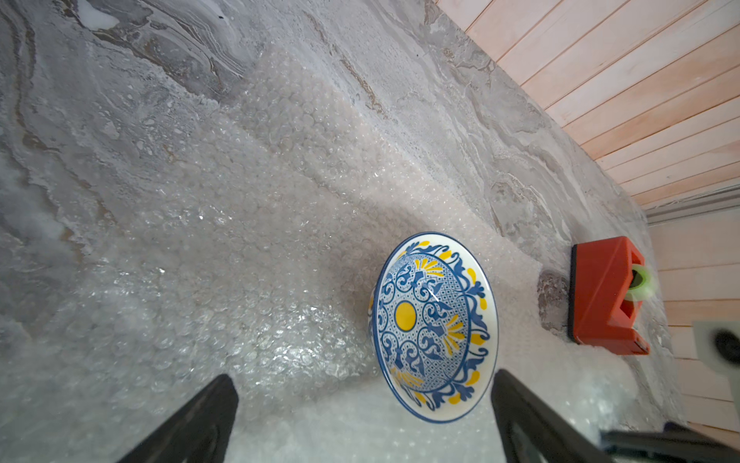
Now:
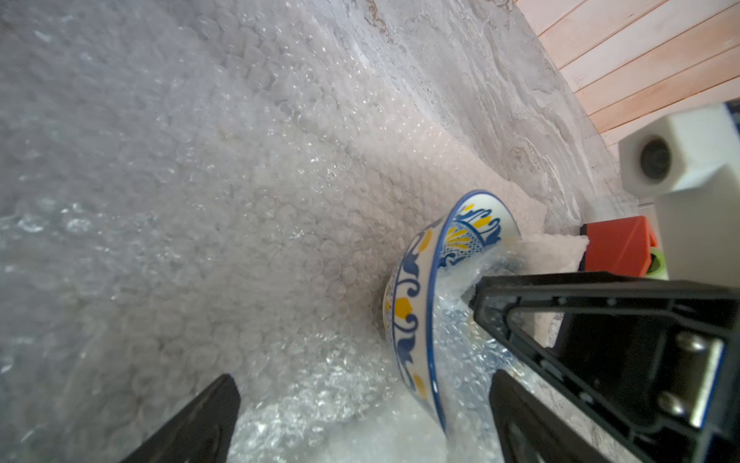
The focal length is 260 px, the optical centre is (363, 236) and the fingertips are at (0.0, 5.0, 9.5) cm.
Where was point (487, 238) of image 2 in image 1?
[454, 268]
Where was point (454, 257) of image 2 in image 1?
[435, 282]
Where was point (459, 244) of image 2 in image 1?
[435, 272]
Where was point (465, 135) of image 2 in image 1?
[449, 178]
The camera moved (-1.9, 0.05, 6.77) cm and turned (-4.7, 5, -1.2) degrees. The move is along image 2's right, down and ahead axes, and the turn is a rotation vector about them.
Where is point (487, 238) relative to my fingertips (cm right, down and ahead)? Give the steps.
Match in image 1: (454, 268)
Lens distortion: small
Without the rotation = (454, 268) rotated by (4.7, -5, 1.2) degrees = (428, 248)
Shift in x = 428 − 487 = -59 px
Pixels from centre = 428 − 363 = 65 px
Depth = (focal length × move right − pixels from centre × move ahead) ÷ shift = (260 × (-1.9) − 65 × 6.77) ÷ (-59) = (-494 − 440.05) ÷ (-59) = -934.05 ÷ (-59) = 15.8 cm
Right of the camera = (x − centre x) × depth ÷ focal length = (487 − 363) × 15.8 ÷ 260 = 7.5 cm
Down from the camera = (y − centre y) × depth ÷ focal length = (238 − 236) × 15.8 ÷ 260 = 0.1 cm
From the fingertips = (right, down, depth) − fingertips = (7.5, 0.1, 15.8) − (0.0, 5.0, 9.5) = (7.5, -4.9, 6.3) cm
Would the fingertips close on that exact spot? no
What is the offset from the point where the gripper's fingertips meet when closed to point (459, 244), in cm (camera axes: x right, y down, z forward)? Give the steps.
Match in image 1: (435, 272)
Lens distortion: small
Without the rotation = (435, 272) rotated by (4.7, -5, 1.2) degrees = (410, 251)
Shift in x = 410 − 459 = -49 px
Pixels from centre = 410 − 363 = 47 px
Depth = (focal length × move right − pixels from centre × move ahead) ÷ shift = (260 × (-1.9) − 47 × 6.77) ÷ (-49) = (-494 − 318.19) ÷ (-49) = -812.19 ÷ (-49) = 16.6 cm
Right of the camera = (x − centre x) × depth ÷ focal length = (459 − 363) × 16.6 ÷ 260 = 6.1 cm
Down from the camera = (y − centre y) × depth ÷ focal length = (244 − 236) × 16.6 ÷ 260 = 0.5 cm
From the fingertips = (right, down, depth) − fingertips = (6.1, 0.5, 16.6) − (0.0, 5.0, 9.5) = (6.1, -4.5, 7.1) cm
Would the fingertips close on that exact spot? no
